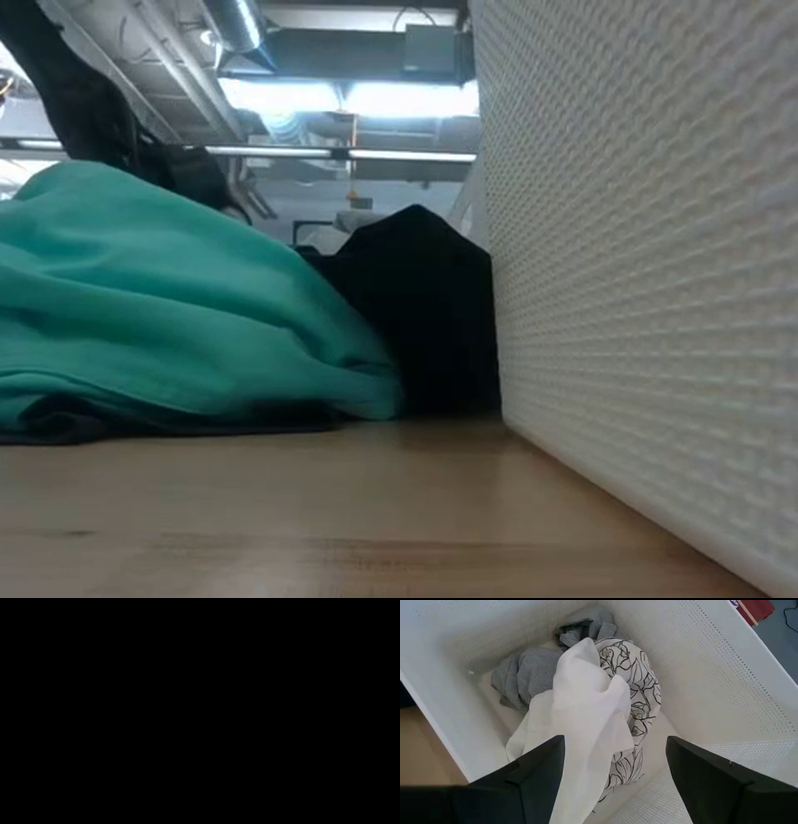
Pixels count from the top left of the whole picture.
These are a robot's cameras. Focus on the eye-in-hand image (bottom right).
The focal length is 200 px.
(1) Note to self: check how much farther the surface at (569, 632) is from the camera than the surface at (742, 707). Report lengths in mm.
Solution: 73 mm
(2) Note to self: check how much farther the surface at (437, 745) is from the camera than the surface at (716, 770). Report lengths in mm.
Solution: 250 mm
(3) Note to self: check how much farther the surface at (527, 609) is from the camera than the surface at (451, 791). Report lengths in mm.
Solution: 254 mm
(4) Please report the distance between the lens and the surface at (520, 761). Report lengths in mm.
Solution: 74 mm
